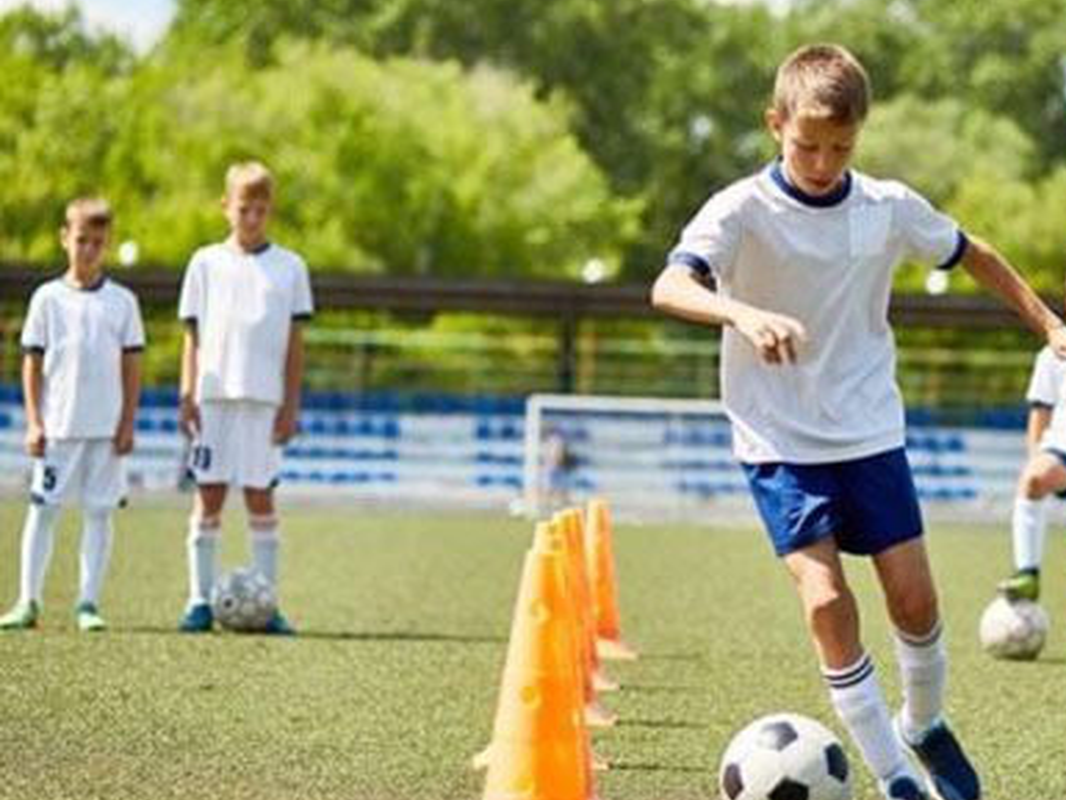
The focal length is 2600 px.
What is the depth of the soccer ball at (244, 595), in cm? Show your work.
Edge pixels: (210, 601), (275, 601)
True span ≈ 30.4 cm
Span in pixels = 275 − 210 = 65 px
Distance from the camera = focal length × true span / span in pixels = 2600 × 30.4 / 65 = 1216.0 cm
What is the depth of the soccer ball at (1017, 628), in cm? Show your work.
Edge pixels: (978, 628), (1048, 628)
True span ≈ 32.5 cm
Span in pixels = 1048 − 978 = 70 px
Distance from the camera = focal length × true span / span in pixels = 2600 × 32.5 / 70 = 1207.1 cm
